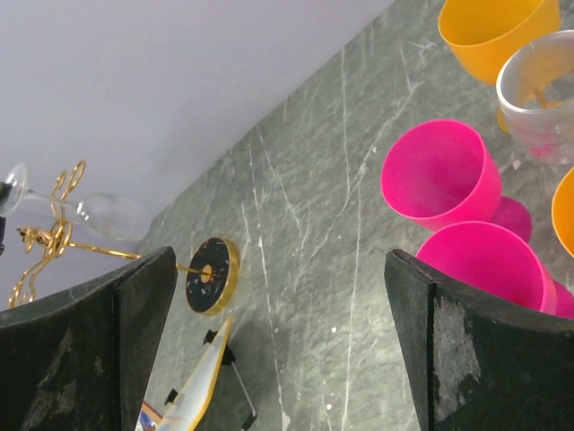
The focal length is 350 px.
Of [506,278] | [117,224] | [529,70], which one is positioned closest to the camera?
[529,70]

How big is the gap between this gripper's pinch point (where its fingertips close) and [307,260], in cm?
40.5

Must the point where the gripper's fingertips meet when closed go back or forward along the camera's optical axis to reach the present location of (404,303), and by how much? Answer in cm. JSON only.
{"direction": "back", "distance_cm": 2.4}

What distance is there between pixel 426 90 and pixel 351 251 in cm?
25.2

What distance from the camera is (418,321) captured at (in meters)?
0.113

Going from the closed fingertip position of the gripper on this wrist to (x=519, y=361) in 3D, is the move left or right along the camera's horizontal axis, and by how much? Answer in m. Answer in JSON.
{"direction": "right", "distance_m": 0.045}

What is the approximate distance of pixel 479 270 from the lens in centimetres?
28.0

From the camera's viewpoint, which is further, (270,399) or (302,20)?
(302,20)

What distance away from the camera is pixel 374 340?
43.1 centimetres

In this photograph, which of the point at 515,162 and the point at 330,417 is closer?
the point at 515,162

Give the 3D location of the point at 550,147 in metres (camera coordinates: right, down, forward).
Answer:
(0.180, -0.046, 0.244)

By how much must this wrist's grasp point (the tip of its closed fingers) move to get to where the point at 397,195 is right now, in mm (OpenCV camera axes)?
(92, -32, 153)

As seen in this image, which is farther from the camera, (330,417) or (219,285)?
(219,285)

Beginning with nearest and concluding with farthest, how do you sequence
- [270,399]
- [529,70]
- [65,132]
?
1. [529,70]
2. [270,399]
3. [65,132]

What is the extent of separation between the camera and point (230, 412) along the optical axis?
1.834 feet

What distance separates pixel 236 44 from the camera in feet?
2.038

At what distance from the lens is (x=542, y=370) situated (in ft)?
0.195

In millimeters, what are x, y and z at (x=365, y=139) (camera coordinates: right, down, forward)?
(111, -113, 546)

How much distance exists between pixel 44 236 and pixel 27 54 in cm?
31.2

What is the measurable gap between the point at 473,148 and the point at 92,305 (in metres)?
0.286

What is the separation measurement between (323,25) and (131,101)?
15.36 inches

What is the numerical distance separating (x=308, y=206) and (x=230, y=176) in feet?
0.890

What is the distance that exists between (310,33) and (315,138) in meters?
0.189

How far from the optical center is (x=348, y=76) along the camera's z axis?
61.9 centimetres

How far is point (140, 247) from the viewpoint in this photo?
3.330ft

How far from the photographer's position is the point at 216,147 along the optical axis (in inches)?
32.44

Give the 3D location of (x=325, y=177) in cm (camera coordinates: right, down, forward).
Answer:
(5.1, -5.8, 58.0)
